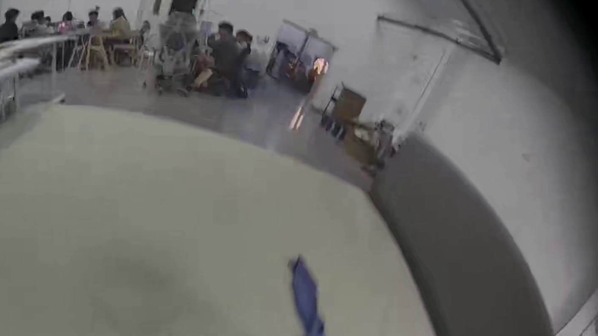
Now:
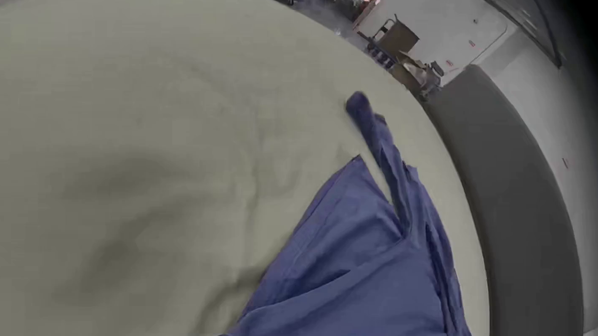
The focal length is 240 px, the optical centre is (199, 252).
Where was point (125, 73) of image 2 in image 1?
[62, 327]
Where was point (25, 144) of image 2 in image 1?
out of view
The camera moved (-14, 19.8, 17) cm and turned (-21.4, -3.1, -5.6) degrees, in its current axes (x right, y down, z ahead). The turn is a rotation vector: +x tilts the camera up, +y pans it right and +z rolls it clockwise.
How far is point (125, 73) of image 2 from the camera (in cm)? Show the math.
Match in image 1: (62, 327)
Lens distortion: too large to triangulate
Depth ~ 24.6 cm
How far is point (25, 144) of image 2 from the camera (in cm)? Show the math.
Match in image 1: out of view, so can't triangulate
Depth ~ 18.8 cm
